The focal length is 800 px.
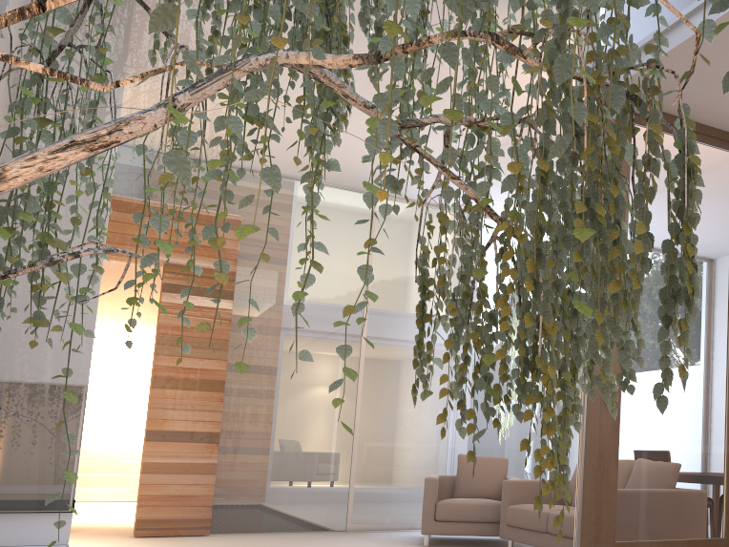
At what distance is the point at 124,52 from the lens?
3428 mm

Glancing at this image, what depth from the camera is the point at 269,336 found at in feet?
11.1

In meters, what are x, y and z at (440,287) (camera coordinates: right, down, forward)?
(0.16, 0.03, 1.82)

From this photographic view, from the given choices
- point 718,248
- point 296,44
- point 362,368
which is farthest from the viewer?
point 718,248

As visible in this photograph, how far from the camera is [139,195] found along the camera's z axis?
3.35m

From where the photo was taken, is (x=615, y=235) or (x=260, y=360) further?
(x=260, y=360)

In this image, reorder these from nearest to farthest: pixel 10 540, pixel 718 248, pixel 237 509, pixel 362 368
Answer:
pixel 10 540 < pixel 237 509 < pixel 362 368 < pixel 718 248

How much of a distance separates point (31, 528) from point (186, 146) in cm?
208

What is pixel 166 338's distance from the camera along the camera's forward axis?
3272 mm

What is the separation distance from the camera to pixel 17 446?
308 cm

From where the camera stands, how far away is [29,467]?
121 inches

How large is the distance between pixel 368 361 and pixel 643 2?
238 centimetres

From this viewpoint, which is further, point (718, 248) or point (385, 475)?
point (718, 248)

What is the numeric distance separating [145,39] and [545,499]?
253 centimetres

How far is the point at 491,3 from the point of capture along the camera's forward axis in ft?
2.95

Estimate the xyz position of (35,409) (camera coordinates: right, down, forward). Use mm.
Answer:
(-1098, 482, 3113)

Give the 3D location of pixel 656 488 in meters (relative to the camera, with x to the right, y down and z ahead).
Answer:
(1.45, 1.08, 3.78)

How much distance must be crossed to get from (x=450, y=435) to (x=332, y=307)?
0.76 metres

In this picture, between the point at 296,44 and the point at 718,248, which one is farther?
the point at 718,248

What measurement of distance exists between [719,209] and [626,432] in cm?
139

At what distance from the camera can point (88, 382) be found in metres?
3.17

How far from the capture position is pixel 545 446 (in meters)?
1.32

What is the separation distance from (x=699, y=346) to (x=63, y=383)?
291 cm
